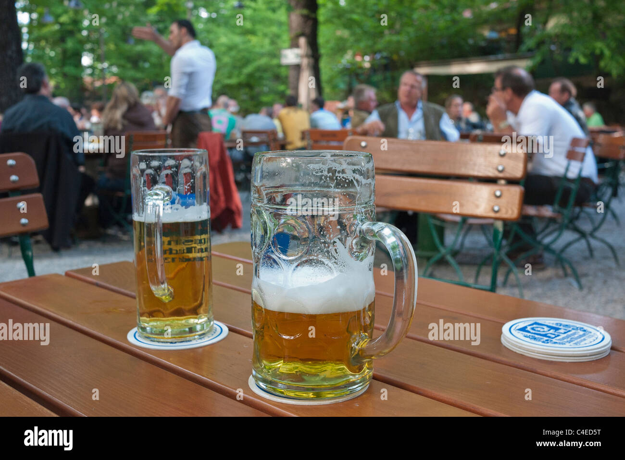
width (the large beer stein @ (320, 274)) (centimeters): 14.0
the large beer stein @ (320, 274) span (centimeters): 21.2
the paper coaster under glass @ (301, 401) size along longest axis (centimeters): 10.0
